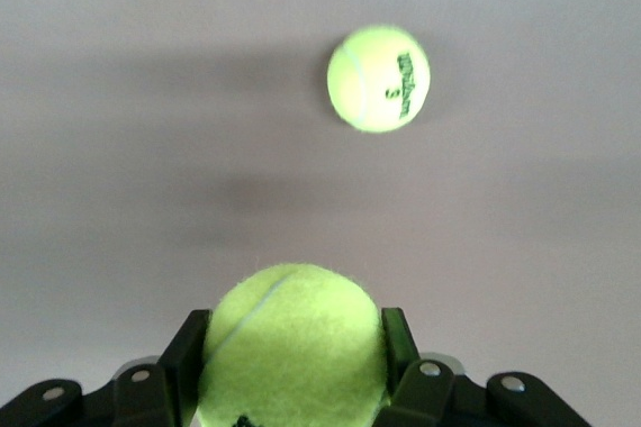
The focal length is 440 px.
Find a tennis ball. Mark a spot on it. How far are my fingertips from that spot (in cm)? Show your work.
Where the fingertips would meet: pixel (296, 326), depth ≈ 16.4 cm
Tennis ball: pixel (294, 348), depth ≈ 12.0 cm
Forward = object depth − fingertip depth = 12.0 − 16.4 = -4.4 cm
Right of the fingertips ≈ 0.2 cm
Down from the fingertips ≈ -1.0 cm
Distance = √(forward² + right² + down²) = √((-4.4)² + 0.2² + (-1.0)²) = 4.5 cm
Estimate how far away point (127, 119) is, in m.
0.342
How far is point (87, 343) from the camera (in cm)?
42.6
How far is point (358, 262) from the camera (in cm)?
37.7
